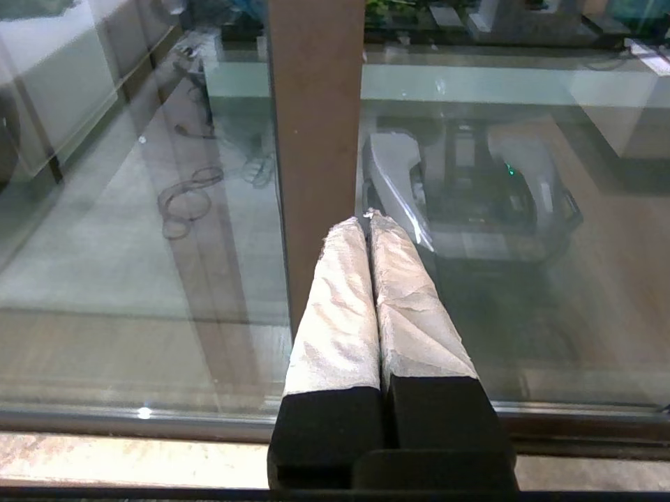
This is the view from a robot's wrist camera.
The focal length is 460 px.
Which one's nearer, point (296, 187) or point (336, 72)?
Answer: Of point (296, 187) and point (336, 72), the camera is closer to point (336, 72).
